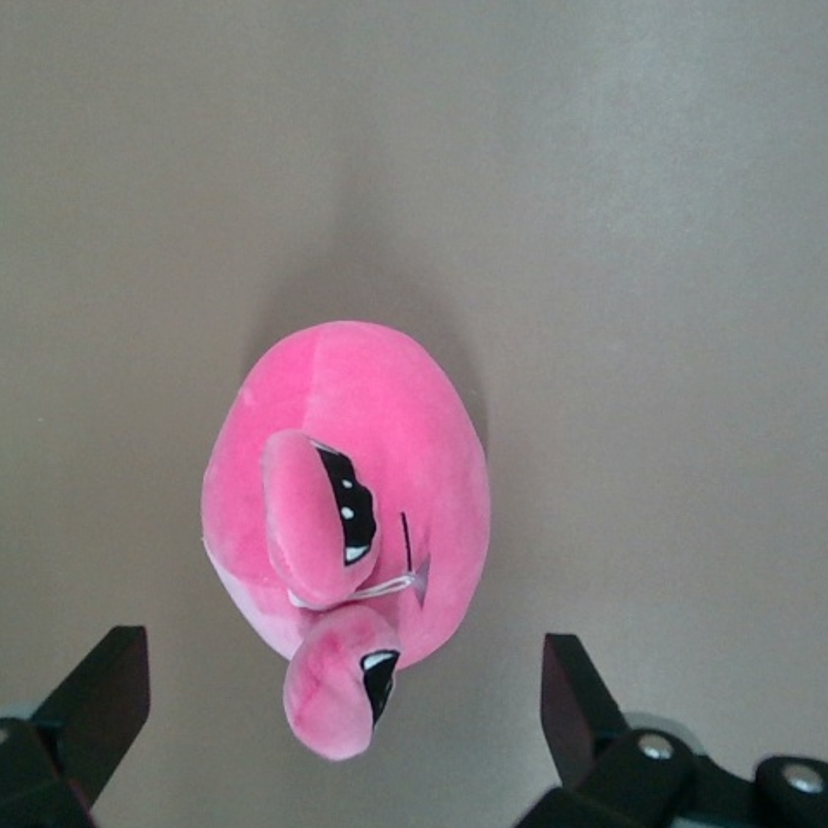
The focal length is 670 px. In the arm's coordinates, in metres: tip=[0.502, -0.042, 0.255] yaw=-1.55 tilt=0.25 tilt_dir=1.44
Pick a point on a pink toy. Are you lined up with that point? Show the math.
Pink toy: pixel (344, 535)
Where the gripper would land: (443, 539)
Gap right in the image ≈ -0.023 m
Gap up in the image ≈ 0.018 m
Image right, in the arm's axes = (cos(yaw), sin(yaw)) = (cos(-1.55), sin(-1.55)) = (0.021, -1.000)
Image up, in the arm's axes = (-sin(yaw), cos(yaw)) = (1.000, 0.021)
Move = gap right × image right + gap up × image up = -0.023 × (0.021, -1.000) + 0.018 × (1.000, 0.021) = (0.018, 0.023) m
Target = tip + move = (0.502, -0.042) + (0.018, 0.023) = (0.520, -0.019) m
Distance to move = √(0.018² + 0.023²) = 0.029 m
Lined up (within 0.02 m)? 0.029 ≥ 0.02, so no
